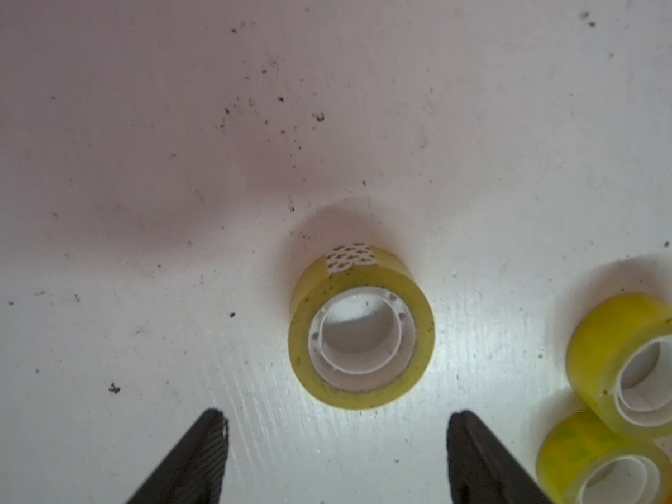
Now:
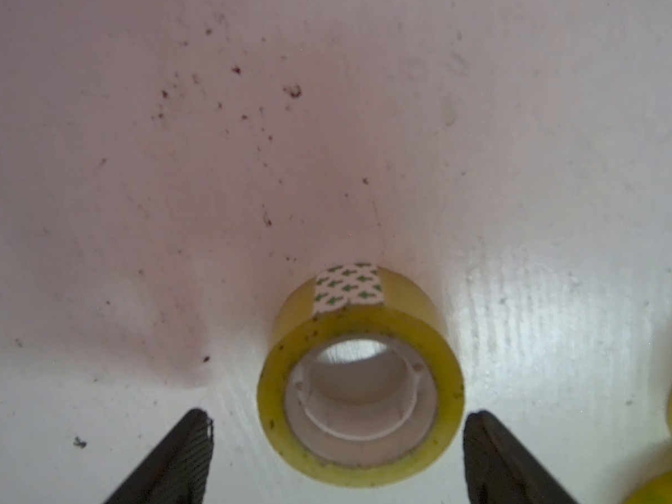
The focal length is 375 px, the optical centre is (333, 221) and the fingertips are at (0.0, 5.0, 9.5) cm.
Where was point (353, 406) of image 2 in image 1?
[353, 354]
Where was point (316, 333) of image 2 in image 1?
[331, 288]
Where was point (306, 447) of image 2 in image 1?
[323, 379]
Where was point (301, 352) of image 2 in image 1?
[321, 302]
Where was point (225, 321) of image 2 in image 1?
[251, 284]
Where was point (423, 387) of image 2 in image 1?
[406, 330]
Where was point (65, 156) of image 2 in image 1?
[144, 150]
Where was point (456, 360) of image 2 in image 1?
[428, 305]
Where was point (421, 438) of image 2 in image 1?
[405, 366]
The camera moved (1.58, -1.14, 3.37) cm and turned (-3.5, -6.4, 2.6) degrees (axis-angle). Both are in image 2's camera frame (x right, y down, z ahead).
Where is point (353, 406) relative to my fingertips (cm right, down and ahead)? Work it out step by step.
Same point in image 1: (353, 354)
Lens distortion: small
With the camera's turn undone = (353, 354) rotated by (3.5, 6.4, -2.6) degrees = (400, 328)
Disparity in y = 328 - 406 = -78 px
Pixels from centre = 328 - 221 = 107 px
Depth = (focal length * move down - pixels from centre * move ahead) / disparity = (375 * (-1.14) - 107 * 3.37) / (-78) = (-427.5 - 360.59) / (-78) = -788.09 / (-78) = 10.1 cm
Right of the camera: about 0.5 cm
Down from the camera: about 4.7 cm
Offset = (right, down, depth) - fingertips = (0.5, 4.7, 10.1) - (0.0, 5.0, 9.5) = (0.5, -0.3, 0.6) cm
Between the fingers? maybe
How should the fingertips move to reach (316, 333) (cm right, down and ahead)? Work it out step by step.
Same point in image 1: (331, 288)
Lens distortion: small
With the camera's turn undone = (331, 288) rotated by (3.5, 6.4, -2.6) degrees = (375, 264)
Disparity in y = 264 - 333 = -69 px
Pixels from centre = 264 - 221 = 43 px
Depth = (focal length * move down - pixels from centre * move ahead) / disparity = (375 * (-1.14) - 43 * 3.37) / (-69) = (-427.5 - 144.91) / (-69) = -572.41 / (-69) = 8.3 cm
Right of the camera: about -0.4 cm
Down from the camera: about 2.3 cm
Offset = (right, down, depth) - fingertips = (-0.4, 2.3, 8.3) - (0.0, 5.0, 9.5) = (-0.4, -2.7, -1.2) cm
Between the fingers? no
